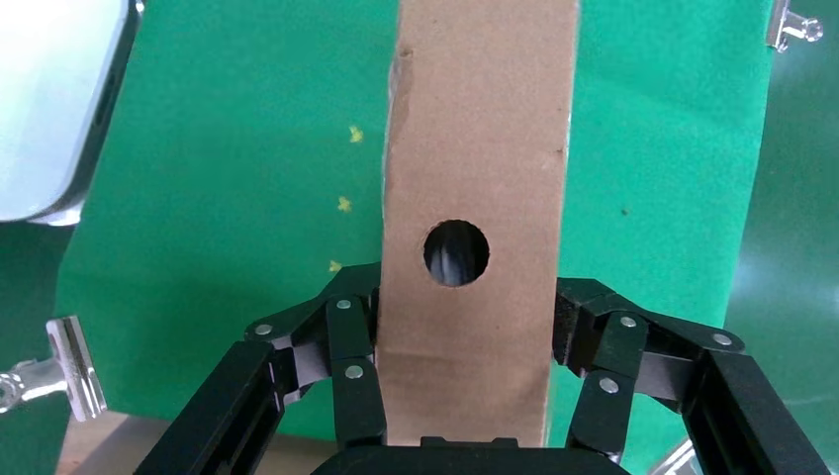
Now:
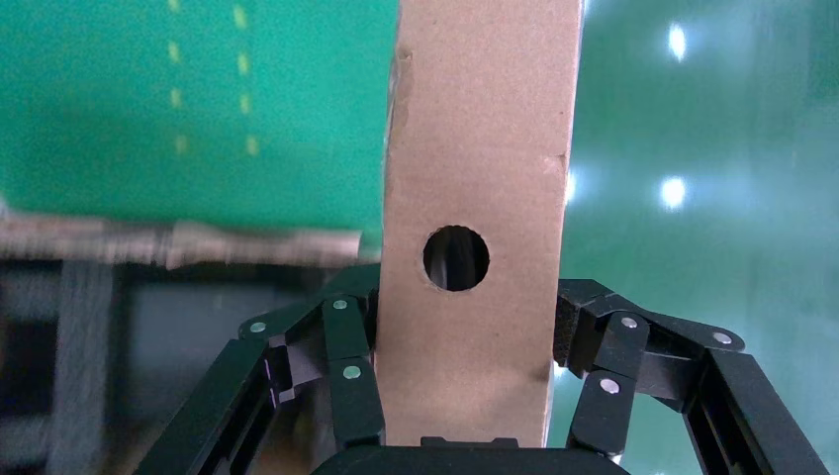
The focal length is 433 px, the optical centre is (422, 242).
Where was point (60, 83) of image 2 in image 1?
[209, 247]
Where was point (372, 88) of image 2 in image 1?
[592, 258]
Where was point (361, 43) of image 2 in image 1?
[585, 196]
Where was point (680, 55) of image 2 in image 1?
out of view
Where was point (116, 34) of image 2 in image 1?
[283, 184]
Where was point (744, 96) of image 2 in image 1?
out of view
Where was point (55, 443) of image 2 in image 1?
out of view
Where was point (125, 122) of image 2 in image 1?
[272, 298]
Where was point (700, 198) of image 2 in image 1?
out of view
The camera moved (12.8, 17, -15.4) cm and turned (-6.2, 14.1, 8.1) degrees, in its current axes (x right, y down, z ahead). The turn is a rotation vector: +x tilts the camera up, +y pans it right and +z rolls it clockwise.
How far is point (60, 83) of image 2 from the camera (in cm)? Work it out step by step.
Same point in image 1: (209, 247)
Lens distortion: small
With the camera's turn undone = (209, 247) rotated by (6.2, -14.1, -8.1) degrees = (55, 240)
Disparity in y = 240 - 83 = 157 px
Pixels from centre = 240 - 242 = -2 px
Depth = (focal length * move down - pixels from centre * move ahead) / disparity = (433 * 17 - (-2) * (-15.4)) / 157 = (7361 - 30.8) / 157 = 7330.2 / 157 = 46.7 cm
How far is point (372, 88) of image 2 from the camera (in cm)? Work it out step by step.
Same point in image 1: (592, 258)
Lens distortion: small
With the camera's turn undone = (592, 258) rotated by (6.2, -14.1, -8.1) degrees = (476, 196)
Disparity in y = 196 - 88 = 108 px
Pixels from centre = 196 - 242 = -46 px
Depth = (focal length * move down - pixels from centre * move ahead) / disparity = (433 * 17 - (-46) * (-15.4)) / 108 = (7361 - 708.4) / 108 = 6652.6 / 108 = 61.6 cm
